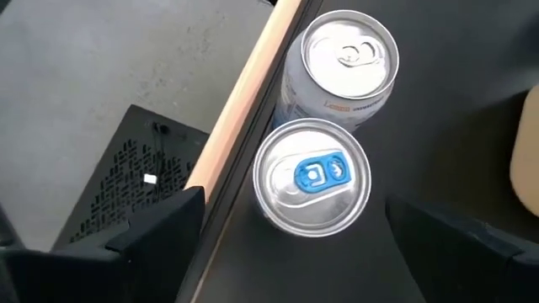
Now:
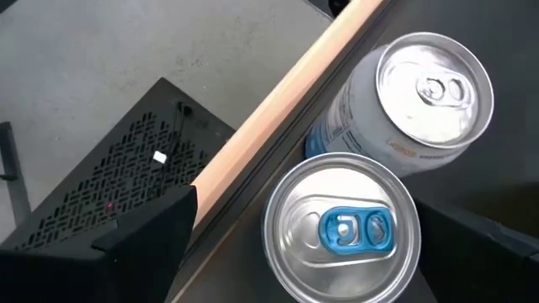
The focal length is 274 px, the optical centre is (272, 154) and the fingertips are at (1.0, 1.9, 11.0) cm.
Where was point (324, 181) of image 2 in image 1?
[289, 144]
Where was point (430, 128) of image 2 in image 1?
[355, 84]
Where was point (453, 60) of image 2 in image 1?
[361, 26]
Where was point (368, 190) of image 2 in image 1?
[322, 142]
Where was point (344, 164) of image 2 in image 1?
[300, 128]
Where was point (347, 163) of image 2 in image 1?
[301, 127]
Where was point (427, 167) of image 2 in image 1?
[362, 116]
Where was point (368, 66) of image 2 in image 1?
[296, 49]
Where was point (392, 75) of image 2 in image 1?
[315, 51]
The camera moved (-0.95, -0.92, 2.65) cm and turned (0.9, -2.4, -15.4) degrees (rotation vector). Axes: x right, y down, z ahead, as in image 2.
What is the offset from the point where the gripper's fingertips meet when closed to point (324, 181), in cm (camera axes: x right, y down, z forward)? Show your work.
Match in image 1: (289, 144)
Lens distortion: small
Corrected for the turn = (289, 144) rotated by (-0.9, 2.4, 15.4) degrees = (302, 155)
Shift in y = 155 − 181 = -26 px
Pixels from centre = 155 − 154 = 1 px
Depth = (focal length × move down − pixels from centre × move ahead) ÷ shift = (274 × (-0.92) − 1 × 2.65) ÷ (-26) = (-252.08 − 2.65) ÷ (-26) = -254.73 ÷ (-26) = 9.8 cm
Right of the camera = (x − centre x) × depth ÷ focal length = (324 − 272) × 9.8 ÷ 274 = 1.9 cm
Down from the camera = (y − centre y) × depth ÷ focal length = (181 − 154) × 9.8 ÷ 274 = 1.0 cm
Offset = (right, down, depth) − fingertips = (1.9, 1.0, 9.8) − (1.0, 1.9, 11.0) = (0.9, -0.9, -1.2) cm
If I closed now, would that point be between the fingertips? maybe
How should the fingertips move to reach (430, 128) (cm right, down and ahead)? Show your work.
Match in image 1: (355, 84)
Lens distortion: small
Corrected for the turn = (355, 84) rotated by (-0.9, 2.4, 15.4) degrees = (383, 114)
Shift in x = 383 − 430 = -47 px
Pixels from centre = 383 − 272 = 111 px
Depth = (focal length × move right − pixels from centre × move ahead) ÷ shift = (274 × (-0.95) − 111 × 2.65) ÷ (-47) = (-260.3 − 294.15) ÷ (-47) = -554.45 ÷ (-47) = 11.8 cm
Right of the camera = (x − centre x) × depth ÷ focal length = (430 − 272) × 11.8 ÷ 274 = 6.8 cm
Down from the camera = (y − centre y) × depth ÷ focal length = (128 − 154) × 11.8 ÷ 274 = -1.1 cm
Offset = (right, down, depth) − fingertips = (6.8, -1.1, 11.8) − (1.0, 1.9, 11.0) = (5.8, -3.0, 0.8) cm
If I closed now, would that point be between the fingertips? no
